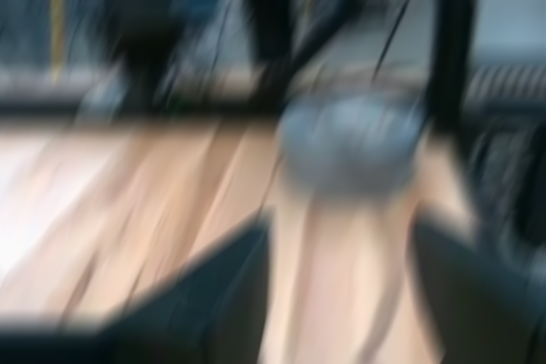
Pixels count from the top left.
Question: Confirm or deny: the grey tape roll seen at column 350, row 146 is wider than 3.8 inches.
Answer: Yes.

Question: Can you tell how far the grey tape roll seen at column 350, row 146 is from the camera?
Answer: 15.9 inches.

